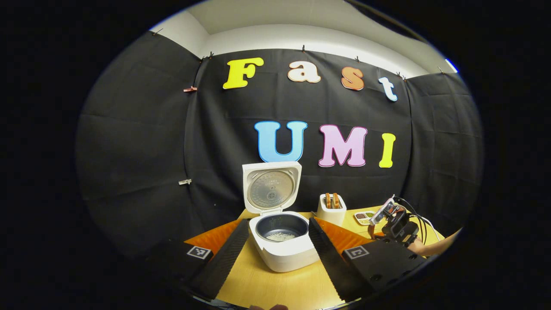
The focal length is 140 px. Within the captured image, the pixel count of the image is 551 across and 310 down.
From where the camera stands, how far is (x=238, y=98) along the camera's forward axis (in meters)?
0.82

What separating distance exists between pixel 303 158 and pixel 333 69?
2.600 feet

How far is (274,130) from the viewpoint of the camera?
2.795ft

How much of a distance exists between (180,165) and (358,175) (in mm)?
1238

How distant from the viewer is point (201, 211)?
86.2 cm

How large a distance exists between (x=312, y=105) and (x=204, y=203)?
110.7 cm

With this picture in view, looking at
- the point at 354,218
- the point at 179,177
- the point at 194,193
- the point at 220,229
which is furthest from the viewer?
the point at 194,193

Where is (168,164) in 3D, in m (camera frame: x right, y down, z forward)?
(-0.663, 0.051, 0.657)

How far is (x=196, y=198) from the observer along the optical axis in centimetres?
85.4

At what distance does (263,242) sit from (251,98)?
892mm

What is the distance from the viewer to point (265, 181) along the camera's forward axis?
0.52 meters

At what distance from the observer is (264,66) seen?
78.9 cm

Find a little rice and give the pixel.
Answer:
(280, 236)

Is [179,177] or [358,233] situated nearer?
[358,233]

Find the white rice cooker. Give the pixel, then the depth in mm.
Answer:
(284, 254), 285 mm

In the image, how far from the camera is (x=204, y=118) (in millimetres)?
832

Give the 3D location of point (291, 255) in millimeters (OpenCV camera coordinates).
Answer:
(41, 305, 282)

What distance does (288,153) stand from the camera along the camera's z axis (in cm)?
86.6
